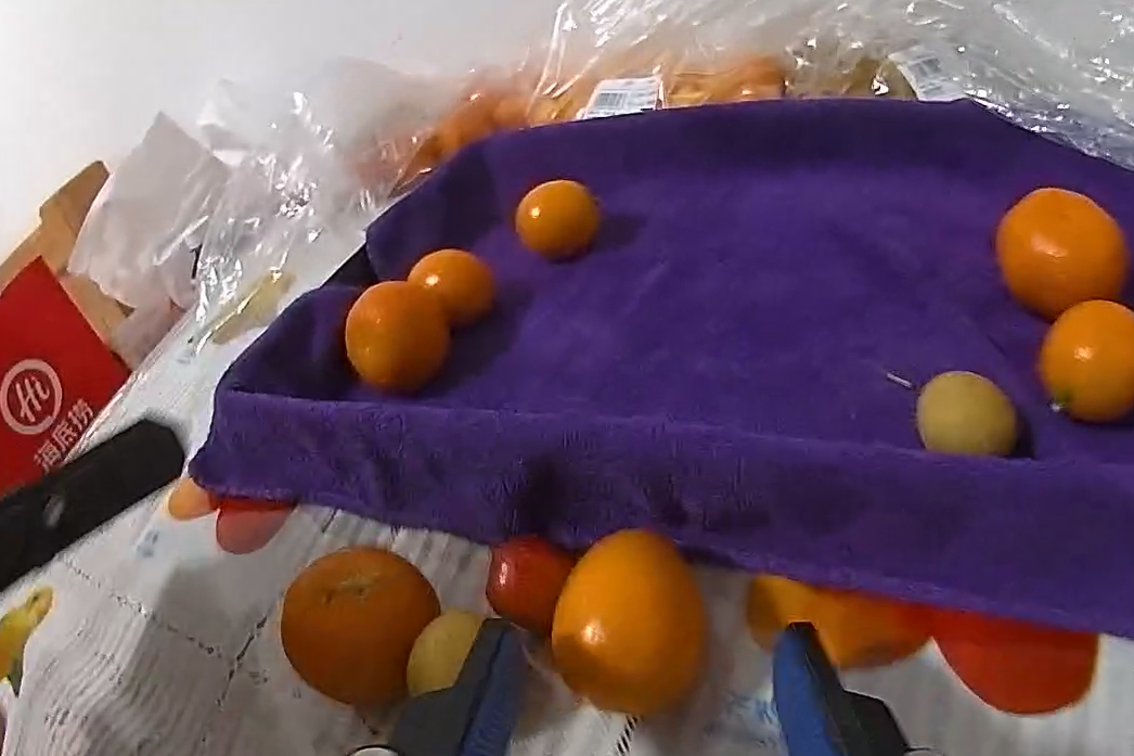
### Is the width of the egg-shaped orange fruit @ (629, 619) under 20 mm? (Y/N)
N

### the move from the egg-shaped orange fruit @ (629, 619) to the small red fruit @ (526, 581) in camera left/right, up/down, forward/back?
24 mm to the left / 4 mm up / 21 mm forward

